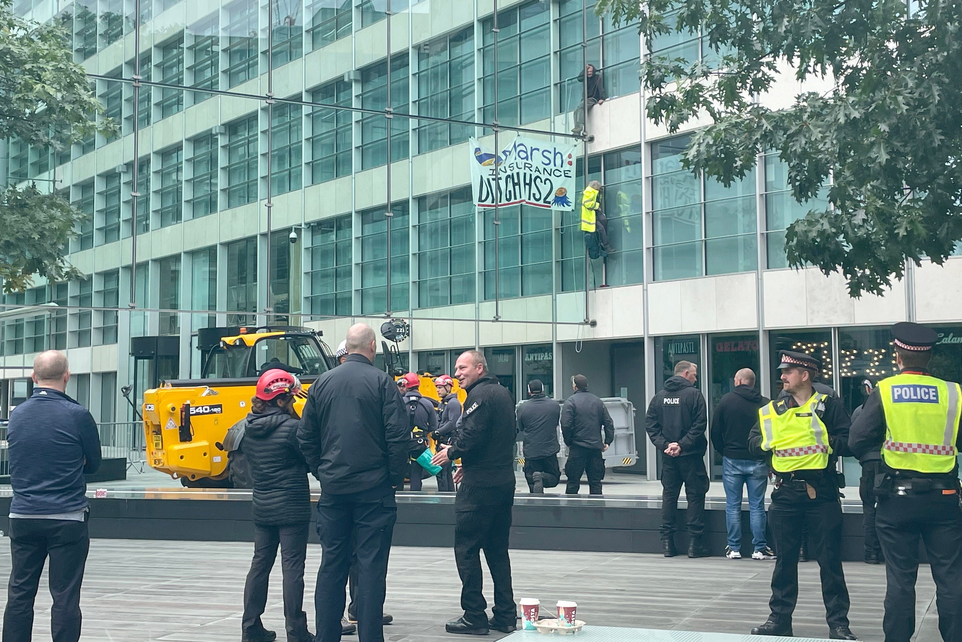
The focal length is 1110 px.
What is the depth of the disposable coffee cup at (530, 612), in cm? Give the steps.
Edges: (529, 597), (528, 630)
Actual size ~ 16.4 cm
Size in the image = sqrt((529 - 528)**2 + (630 - 597)**2) = 33 px
Distance = focal length * actual size / size in the image = 1110 * 16.4 / 33 = 551.6 cm
